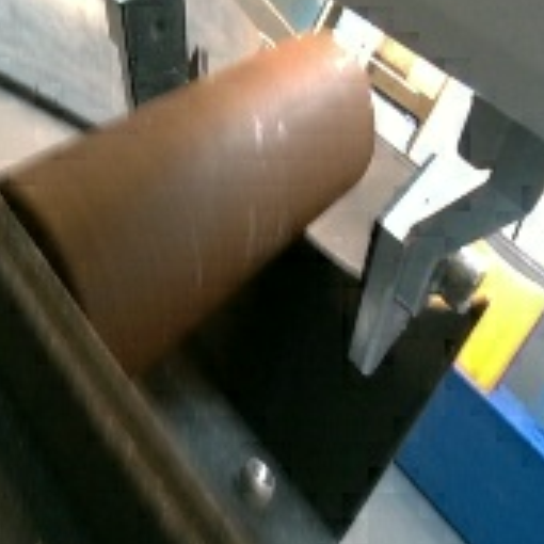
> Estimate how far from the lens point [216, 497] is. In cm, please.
Around 12 centimetres.
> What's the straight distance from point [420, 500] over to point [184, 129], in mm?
It's about 206 millimetres.
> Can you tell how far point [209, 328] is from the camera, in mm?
Somewhere near 172 millimetres.
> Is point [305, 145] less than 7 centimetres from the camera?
no
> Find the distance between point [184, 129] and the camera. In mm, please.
105 millimetres or so.
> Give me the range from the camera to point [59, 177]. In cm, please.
9 centimetres or so.
